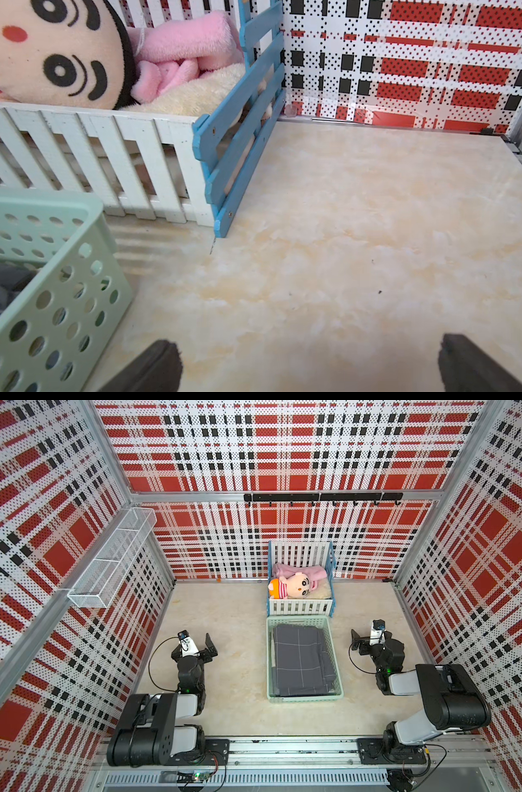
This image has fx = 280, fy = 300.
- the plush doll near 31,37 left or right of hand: Left.
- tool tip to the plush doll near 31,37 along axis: 17.5 cm.
